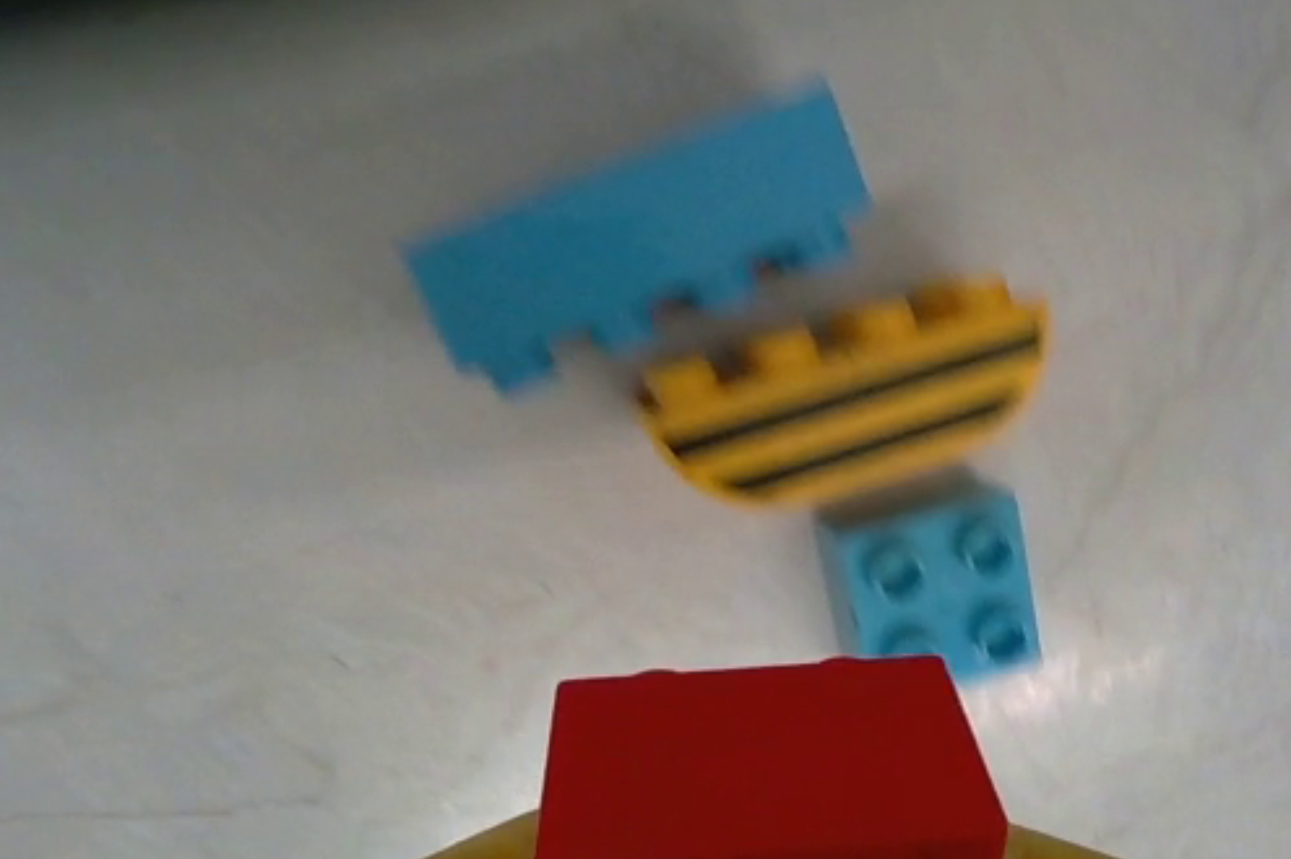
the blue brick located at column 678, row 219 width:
2 cm
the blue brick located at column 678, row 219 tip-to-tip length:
6 cm
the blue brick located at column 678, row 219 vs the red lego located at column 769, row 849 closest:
the red lego
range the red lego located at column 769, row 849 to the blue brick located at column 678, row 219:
10 cm
